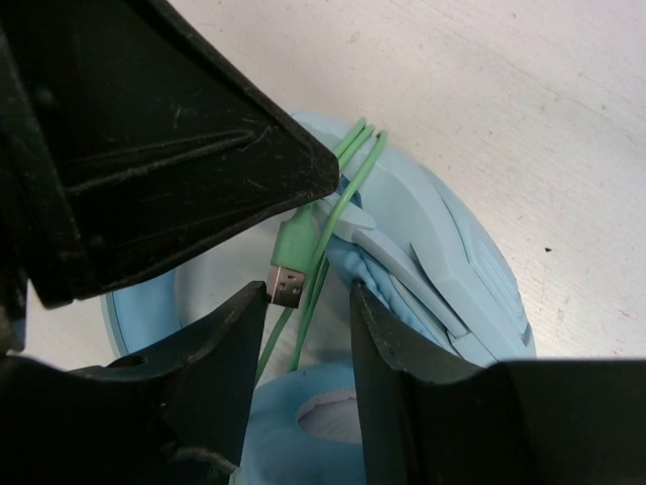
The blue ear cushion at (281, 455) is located 5.9 centimetres from the end effector's fingertips.
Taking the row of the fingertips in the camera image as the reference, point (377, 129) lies above it.
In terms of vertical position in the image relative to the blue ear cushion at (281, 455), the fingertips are further up.
